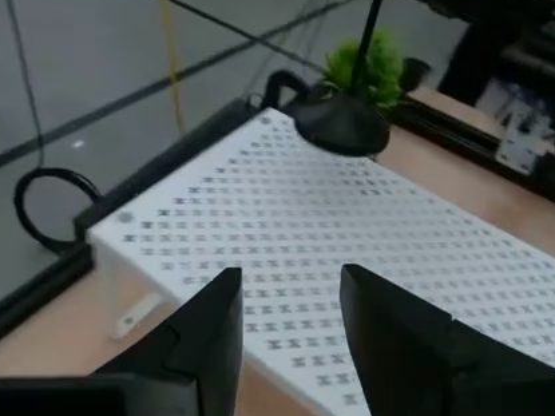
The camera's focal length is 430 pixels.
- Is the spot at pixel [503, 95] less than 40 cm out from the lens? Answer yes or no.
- No
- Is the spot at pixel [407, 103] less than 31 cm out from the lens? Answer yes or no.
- No
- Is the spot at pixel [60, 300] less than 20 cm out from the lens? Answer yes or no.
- No
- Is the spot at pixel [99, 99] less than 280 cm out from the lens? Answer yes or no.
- Yes
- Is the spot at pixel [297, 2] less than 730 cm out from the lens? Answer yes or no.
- Yes
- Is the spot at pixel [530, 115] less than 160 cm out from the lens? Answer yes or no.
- Yes
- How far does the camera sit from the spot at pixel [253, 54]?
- Roughly 271.2 cm
